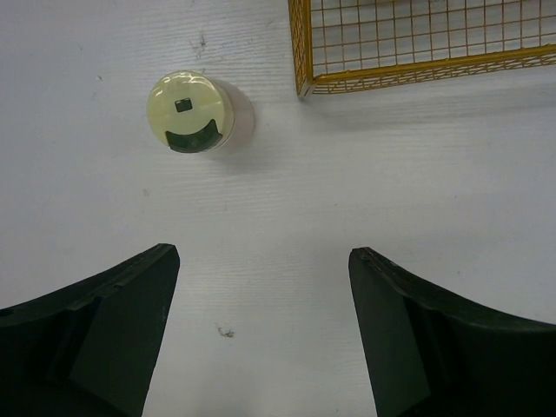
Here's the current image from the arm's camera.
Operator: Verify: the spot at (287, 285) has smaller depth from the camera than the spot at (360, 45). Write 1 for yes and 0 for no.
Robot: 0
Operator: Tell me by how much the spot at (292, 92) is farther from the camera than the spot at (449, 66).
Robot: Looks like 11.5 cm.
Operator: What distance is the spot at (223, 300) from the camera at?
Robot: Its depth is about 33.7 cm.
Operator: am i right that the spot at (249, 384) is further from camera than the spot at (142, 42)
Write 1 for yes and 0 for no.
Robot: 1
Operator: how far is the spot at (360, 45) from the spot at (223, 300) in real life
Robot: Roughly 26.4 cm in a straight line.
